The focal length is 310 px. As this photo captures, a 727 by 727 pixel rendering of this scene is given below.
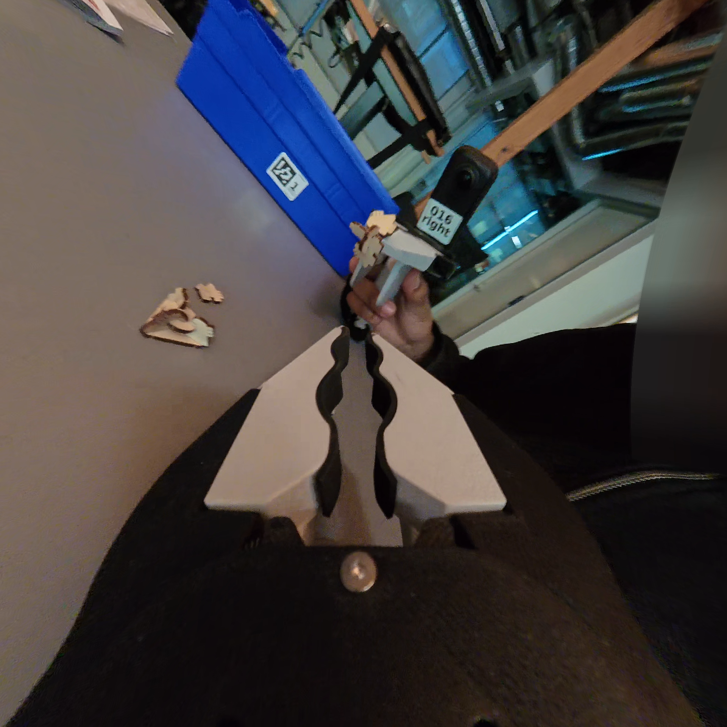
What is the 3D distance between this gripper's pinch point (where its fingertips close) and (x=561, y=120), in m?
4.588

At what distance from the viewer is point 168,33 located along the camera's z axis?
378 millimetres

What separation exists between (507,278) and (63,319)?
4059 mm

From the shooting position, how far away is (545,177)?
4.824m

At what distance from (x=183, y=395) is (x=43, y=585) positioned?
77 millimetres

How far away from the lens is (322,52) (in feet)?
15.282

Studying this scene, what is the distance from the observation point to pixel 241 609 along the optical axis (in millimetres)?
46

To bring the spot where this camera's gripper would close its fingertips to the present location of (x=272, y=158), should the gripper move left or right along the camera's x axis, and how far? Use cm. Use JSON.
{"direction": "left", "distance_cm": 10.4}

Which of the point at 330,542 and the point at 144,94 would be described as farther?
the point at 144,94

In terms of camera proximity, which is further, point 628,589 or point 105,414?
point 628,589

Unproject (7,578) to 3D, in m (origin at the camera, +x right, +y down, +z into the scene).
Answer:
(-0.093, 0.056, 0.080)

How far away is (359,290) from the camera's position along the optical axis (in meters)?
0.294

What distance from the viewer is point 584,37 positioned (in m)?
2.823

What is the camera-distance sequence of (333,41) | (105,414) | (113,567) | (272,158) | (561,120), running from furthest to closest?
(561,120) → (333,41) → (272,158) → (105,414) → (113,567)

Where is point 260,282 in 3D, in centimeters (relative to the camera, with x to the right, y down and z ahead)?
(-8.5, -6.7, 25.2)

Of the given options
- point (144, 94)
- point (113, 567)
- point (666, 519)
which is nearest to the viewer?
point (113, 567)

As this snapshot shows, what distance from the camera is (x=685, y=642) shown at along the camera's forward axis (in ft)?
0.527

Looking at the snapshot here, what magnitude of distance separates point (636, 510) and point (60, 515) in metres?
0.311

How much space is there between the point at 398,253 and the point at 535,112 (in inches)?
115.92

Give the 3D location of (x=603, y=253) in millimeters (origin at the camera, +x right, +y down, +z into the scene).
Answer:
(2118, -973, 2688)

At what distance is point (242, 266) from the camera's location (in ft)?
0.796

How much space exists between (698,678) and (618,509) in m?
0.085

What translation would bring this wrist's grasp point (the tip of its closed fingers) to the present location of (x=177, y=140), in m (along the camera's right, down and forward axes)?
(-0.161, -0.179, 0.112)

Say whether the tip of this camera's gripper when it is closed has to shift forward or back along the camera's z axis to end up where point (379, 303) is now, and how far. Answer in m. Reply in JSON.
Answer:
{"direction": "forward", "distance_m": 0.101}

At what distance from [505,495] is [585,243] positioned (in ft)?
13.014

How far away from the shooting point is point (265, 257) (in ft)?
0.922
